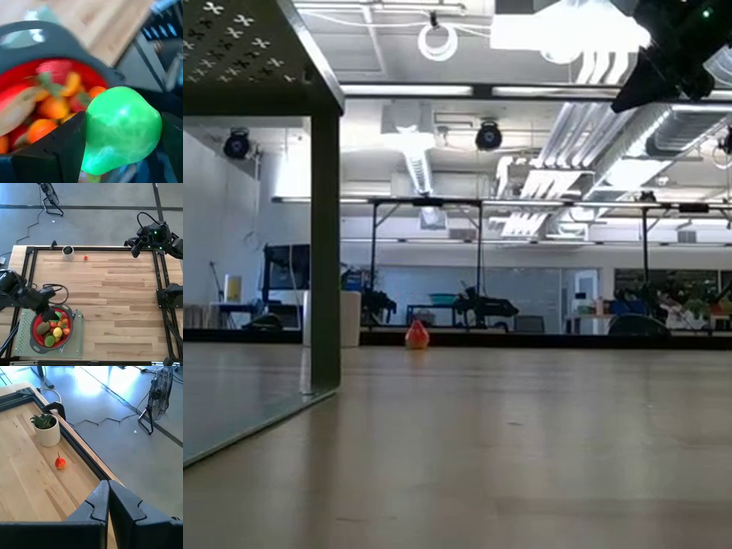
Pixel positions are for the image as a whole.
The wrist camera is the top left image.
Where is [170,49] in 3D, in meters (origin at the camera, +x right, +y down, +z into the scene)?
(1.132, -0.597, 2.313)

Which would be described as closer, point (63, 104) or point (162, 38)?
point (63, 104)

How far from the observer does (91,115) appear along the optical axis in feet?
0.327

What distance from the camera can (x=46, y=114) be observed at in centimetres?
19.9

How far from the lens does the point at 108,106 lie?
9.7 centimetres

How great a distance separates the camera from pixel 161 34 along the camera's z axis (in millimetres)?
771

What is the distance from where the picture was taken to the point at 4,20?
1.101 ft

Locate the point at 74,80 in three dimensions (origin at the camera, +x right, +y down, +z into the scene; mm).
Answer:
(-18, -12, 187)

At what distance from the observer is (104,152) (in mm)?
95

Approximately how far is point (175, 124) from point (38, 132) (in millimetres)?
141

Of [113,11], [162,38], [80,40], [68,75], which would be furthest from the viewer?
[162,38]

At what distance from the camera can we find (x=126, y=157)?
9.3cm

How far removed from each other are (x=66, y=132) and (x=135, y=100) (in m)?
0.043

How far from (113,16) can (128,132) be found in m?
0.468

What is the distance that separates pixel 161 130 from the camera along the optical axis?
3.76 inches

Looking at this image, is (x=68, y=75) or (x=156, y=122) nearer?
(x=156, y=122)

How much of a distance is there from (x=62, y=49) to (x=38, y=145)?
11.8cm
